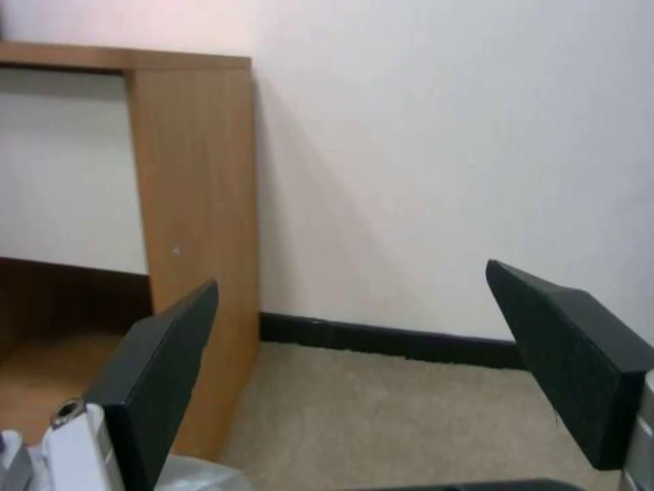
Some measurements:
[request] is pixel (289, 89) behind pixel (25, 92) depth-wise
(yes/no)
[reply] Yes.
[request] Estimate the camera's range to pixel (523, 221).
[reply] Approx. 59.0 centimetres.
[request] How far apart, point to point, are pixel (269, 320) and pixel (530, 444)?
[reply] Approx. 50.3 centimetres.
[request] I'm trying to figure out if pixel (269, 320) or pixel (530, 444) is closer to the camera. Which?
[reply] Pixel (530, 444).
